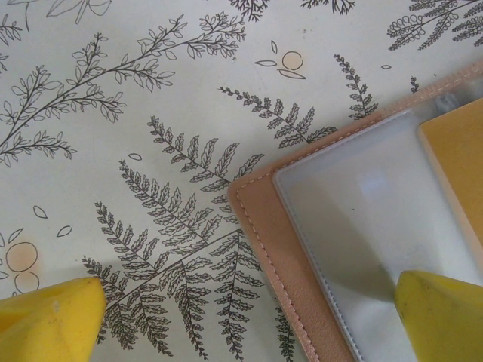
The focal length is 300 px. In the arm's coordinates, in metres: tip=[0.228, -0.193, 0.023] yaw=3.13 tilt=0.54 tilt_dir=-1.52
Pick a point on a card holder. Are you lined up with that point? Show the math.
Card holder: pixel (264, 226)
Going straight down, the gripper lands at: (250, 280)
Offset right in the picture ≈ 0.006 m
Offset up in the picture ≈ 0.019 m
Picture right, in the arm's axes = (cos(yaw), sin(yaw)) = (cos(3.13), sin(3.13)) = (-1.000, 0.012)
Picture up, in the arm's axes = (-sin(yaw), cos(yaw)) = (-0.012, -1.000)
Move = offset right · picture right + offset up · picture up = 0.006 · (-1.000, 0.012) + 0.019 · (-0.012, -1.000) = (-0.006, -0.019) m
New position = tip + move = (0.228, -0.193) + (-0.006, -0.019) = (0.222, -0.212) m
Length of the move = √((-0.006)² + (-0.019)²) = 0.01992 m
Lined up (within 0.02 m)? 0.01992 < 0.02, so yes
